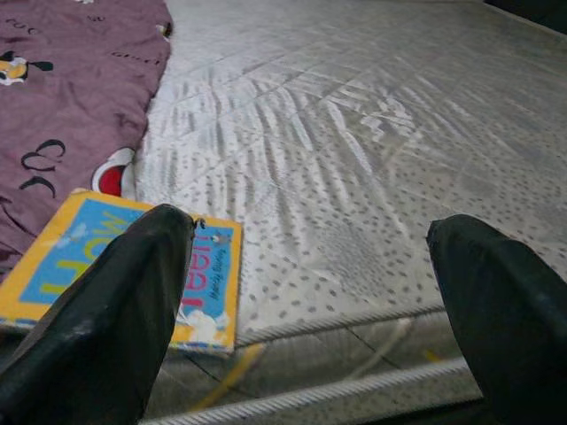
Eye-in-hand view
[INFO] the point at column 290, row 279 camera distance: 37.2 cm
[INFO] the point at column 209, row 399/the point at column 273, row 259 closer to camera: the point at column 209, row 399
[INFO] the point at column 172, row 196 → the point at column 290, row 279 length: 19.3 cm
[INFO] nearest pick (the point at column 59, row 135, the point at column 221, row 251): the point at column 221, row 251
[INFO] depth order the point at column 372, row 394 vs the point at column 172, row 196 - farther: the point at column 172, row 196
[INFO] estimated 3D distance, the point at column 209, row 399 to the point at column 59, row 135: 39.3 cm
